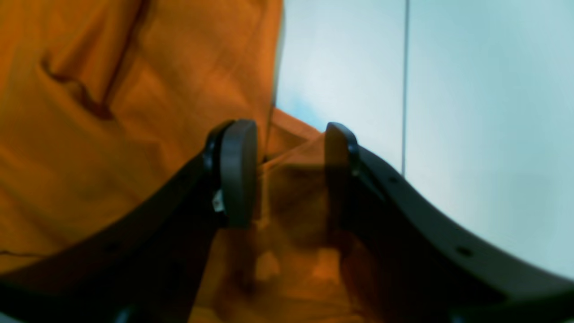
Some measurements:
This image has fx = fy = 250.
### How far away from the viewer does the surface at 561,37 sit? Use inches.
Approximately 4.6 inches.

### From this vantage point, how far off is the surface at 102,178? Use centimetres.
That's 12.8 centimetres.

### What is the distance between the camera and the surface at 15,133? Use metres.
0.131 metres, roughly.

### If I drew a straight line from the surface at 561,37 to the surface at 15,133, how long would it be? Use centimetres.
28.6 centimetres or so.

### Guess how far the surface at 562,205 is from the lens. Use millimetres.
Somewhere near 124 millimetres.

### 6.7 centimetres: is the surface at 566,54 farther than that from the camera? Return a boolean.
True

